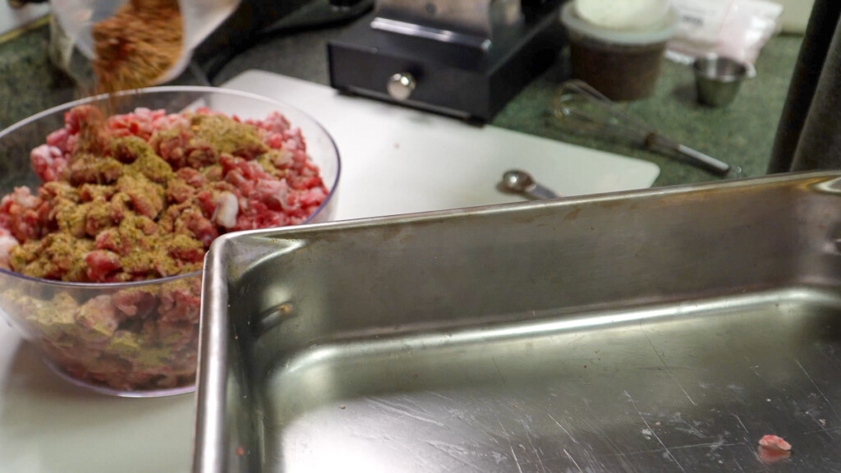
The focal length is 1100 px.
### How wide do my fingers need to spread to hold the small metal cup at (719, 79)?
A) 6.0cm
B) 11.2cm
A)

### Find the depth of the white cutting board at (439, 155).
A) 65.0cm
B) 203.3cm
C) 36.7cm
D) 114.9cm
D)

